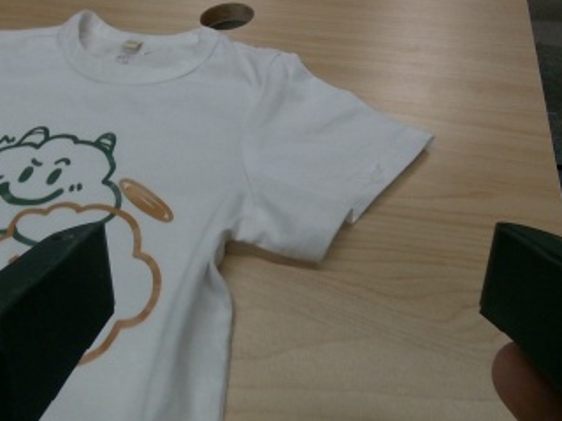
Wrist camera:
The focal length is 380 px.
Depth check: which is nearer the camera, the shirt @ <157, 149> or the point at <540, 397>?
the point at <540, 397>
What's the range from the camera to the point at <236, 153>? In mm, please.
about 239 mm
How do the point at <313, 95> and the point at <485, 244> compare, which is closer to the camera?
the point at <485, 244>
Depth-wise, which is further back, the point at <278, 235> or the point at <438, 100>?
the point at <438, 100>
